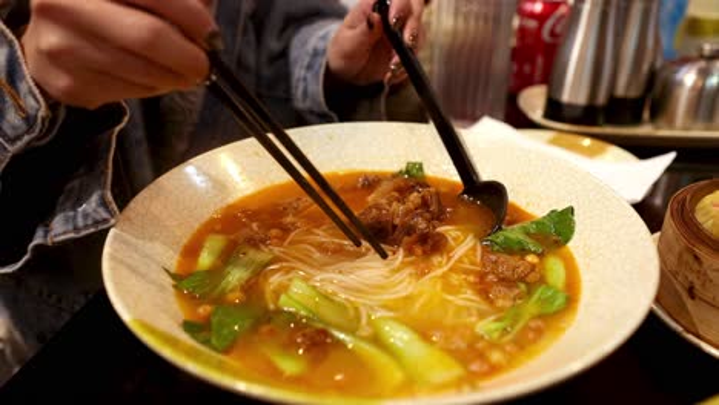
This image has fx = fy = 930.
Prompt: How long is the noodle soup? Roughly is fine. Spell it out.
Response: Nineteen centimetres

